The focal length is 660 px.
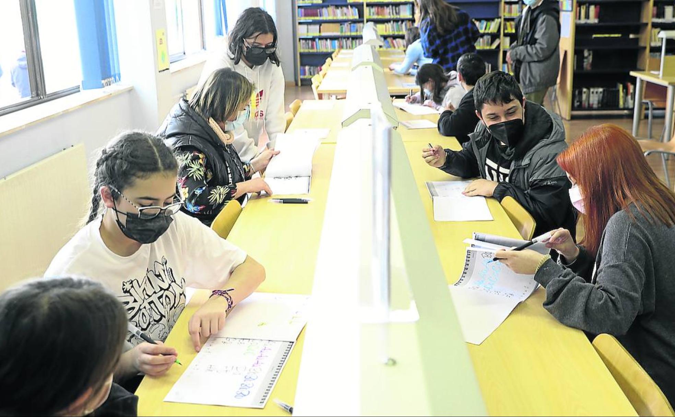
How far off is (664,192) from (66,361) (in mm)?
1478

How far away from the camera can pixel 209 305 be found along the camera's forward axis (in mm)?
1669

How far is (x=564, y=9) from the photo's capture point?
8.42 metres

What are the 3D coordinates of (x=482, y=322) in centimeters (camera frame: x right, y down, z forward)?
(37, 29, 167)

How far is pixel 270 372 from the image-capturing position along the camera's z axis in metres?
1.44

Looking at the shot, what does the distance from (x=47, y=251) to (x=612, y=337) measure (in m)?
2.66

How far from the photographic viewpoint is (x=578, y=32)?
857cm

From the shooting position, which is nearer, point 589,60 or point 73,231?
point 73,231

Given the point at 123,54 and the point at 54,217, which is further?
the point at 123,54

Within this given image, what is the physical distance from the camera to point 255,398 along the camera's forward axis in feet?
4.42

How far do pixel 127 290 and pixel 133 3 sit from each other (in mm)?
3115

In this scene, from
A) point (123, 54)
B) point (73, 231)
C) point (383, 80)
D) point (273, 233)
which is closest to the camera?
point (273, 233)

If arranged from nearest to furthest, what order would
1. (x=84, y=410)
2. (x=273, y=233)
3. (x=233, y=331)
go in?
(x=84, y=410) < (x=233, y=331) < (x=273, y=233)

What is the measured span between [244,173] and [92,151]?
1.40 meters

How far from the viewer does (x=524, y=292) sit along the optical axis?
1.81 m

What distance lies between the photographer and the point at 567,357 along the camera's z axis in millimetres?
1513

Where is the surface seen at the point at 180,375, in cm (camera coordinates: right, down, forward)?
(-34, 37, 145)

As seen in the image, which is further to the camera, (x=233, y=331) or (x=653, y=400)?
(x=233, y=331)

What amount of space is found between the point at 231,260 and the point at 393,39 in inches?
398

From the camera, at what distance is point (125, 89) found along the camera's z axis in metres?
4.29

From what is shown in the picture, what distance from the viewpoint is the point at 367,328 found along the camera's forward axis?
849mm

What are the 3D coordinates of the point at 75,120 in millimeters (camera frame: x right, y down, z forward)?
(-1468, -492, 3711)

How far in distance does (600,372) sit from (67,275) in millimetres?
1110
